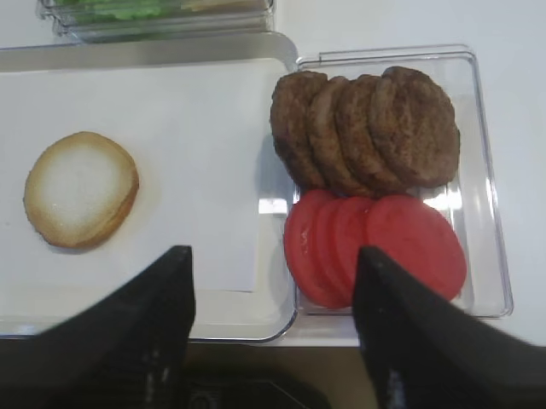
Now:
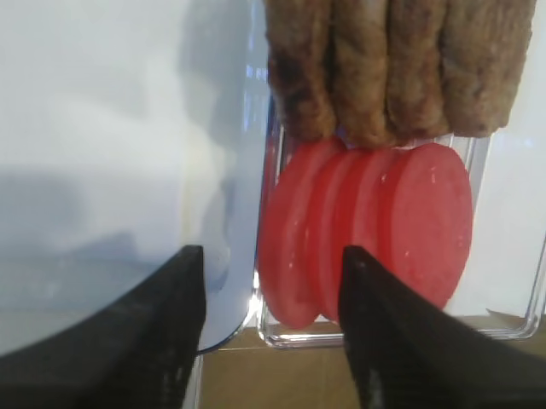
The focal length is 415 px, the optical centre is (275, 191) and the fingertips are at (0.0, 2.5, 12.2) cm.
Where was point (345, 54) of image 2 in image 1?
[313, 139]
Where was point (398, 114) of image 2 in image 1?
[354, 168]
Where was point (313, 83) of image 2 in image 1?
[296, 151]
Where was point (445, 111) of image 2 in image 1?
[387, 165]
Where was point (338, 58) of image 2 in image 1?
[311, 142]
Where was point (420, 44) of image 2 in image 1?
[349, 130]
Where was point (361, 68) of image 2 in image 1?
[321, 144]
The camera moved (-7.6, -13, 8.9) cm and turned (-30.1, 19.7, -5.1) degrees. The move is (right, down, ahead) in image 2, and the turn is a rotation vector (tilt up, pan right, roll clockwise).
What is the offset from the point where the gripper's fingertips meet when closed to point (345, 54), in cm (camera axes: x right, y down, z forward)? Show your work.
Same point in image 1: (313, 139)
Lens distortion: small
With the camera's turn undone = (313, 139) rotated by (30.1, -19.7, 5.1) degrees = (173, -135)
Disparity in y = -135 - 54 = -189 px
Pixels from centre = -135 - 191 = -326 px
Depth = (focal length · move down - pixels from centre · move ahead) / disparity = (415 · (-13) - (-326) · 8.9) / (-189) = (-5395 - (-2901.4)) / (-189) = -2493.6 / (-189) = 13.2 cm
Right of the camera = (x - centre x) · depth / focal length = (345 - 275) · 13.2 / 415 = 2.2 cm
Down from the camera = (y - centre y) · depth / focal length = (54 - 191) · 13.2 / 415 = -4.4 cm
From the fingertips = (right, down, depth) - fingertips = (2.2, -4.4, 13.2) - (0.0, 2.5, 12.2) = (2.2, -6.9, 1.0) cm
Between the fingers? no
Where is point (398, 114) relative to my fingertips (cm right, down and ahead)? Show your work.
Same point in image 1: (354, 168)
Lens distortion: small
With the camera's turn undone = (354, 168) rotated by (30.1, -19.7, 5.1) degrees = (221, -80)
Disparity in y = -80 - 114 = -194 px
Pixels from centre = -80 - 191 = -271 px
Depth = (focal length · move down - pixels from centre · move ahead) / disparity = (415 · (-13) - (-271) · 8.9) / (-194) = (-5395 - (-2411.9)) / (-194) = -2983.1 / (-194) = 15.4 cm
Right of the camera = (x - centre x) · depth / focal length = (398 - 275) · 15.4 / 415 = 4.6 cm
Down from the camera = (y - centre y) · depth / focal length = (114 - 191) · 15.4 / 415 = -2.9 cm
From the fingertips = (right, down, depth) - fingertips = (4.6, -2.9, 15.4) - (0.0, 2.5, 12.2) = (4.6, -5.4, 3.2) cm
Between the fingers? no
